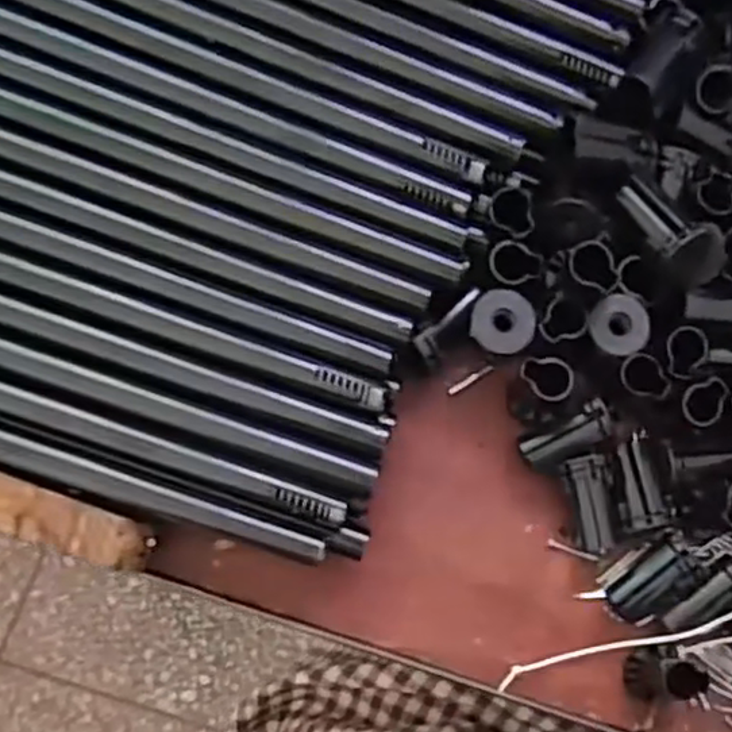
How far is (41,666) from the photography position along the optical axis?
3.313ft

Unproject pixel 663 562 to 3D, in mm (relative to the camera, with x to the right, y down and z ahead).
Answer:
(109, 72, 286)

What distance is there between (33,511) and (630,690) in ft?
0.706

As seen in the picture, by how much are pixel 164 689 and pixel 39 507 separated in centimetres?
79.5

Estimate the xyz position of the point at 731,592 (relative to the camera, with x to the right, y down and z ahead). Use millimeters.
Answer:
(134, 83, 281)

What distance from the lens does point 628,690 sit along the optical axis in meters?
0.294

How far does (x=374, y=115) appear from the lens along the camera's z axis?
0.313m

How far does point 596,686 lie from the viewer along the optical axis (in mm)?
296

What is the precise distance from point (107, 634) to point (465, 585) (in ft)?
2.612

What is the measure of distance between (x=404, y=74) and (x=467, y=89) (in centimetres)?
2.2

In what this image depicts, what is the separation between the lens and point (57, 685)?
1.007m

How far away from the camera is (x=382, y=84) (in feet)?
1.040

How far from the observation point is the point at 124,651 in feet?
3.260

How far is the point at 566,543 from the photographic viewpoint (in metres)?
0.307

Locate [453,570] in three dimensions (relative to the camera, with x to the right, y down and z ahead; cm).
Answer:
(3.4, 7.8, 30.9)

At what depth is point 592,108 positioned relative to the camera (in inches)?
12.19

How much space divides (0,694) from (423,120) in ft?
3.053
